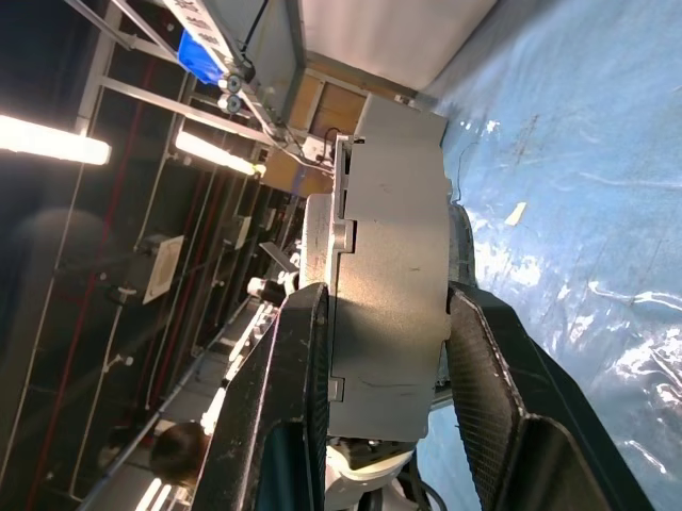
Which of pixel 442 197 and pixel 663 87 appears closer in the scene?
pixel 442 197

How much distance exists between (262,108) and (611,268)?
2.857 feet

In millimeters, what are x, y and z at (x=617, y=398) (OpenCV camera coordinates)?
(140, 69, 210)

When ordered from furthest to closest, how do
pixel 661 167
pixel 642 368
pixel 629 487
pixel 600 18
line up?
pixel 600 18 > pixel 661 167 > pixel 642 368 > pixel 629 487

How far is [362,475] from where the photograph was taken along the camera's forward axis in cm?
23.9

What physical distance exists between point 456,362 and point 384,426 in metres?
0.027

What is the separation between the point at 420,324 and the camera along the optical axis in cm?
9.1

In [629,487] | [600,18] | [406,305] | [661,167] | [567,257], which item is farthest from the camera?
[600,18]

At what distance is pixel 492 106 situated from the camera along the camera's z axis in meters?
0.580

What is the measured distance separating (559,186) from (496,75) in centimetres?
35.4

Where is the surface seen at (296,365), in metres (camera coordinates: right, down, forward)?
(-0.006, 0.017, 0.068)

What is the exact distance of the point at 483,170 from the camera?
531mm

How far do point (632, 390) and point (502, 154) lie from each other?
0.338 metres

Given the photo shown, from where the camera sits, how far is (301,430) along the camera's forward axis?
6.0 centimetres

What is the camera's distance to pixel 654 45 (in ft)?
0.922

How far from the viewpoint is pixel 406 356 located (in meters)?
0.093

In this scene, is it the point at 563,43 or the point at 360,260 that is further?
the point at 563,43

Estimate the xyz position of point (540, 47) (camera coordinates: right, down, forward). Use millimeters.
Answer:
(233, -245, 477)

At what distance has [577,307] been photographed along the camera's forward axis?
0.871ft

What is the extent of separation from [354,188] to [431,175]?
19 mm

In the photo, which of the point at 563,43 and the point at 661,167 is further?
the point at 563,43

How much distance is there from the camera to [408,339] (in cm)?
9.2
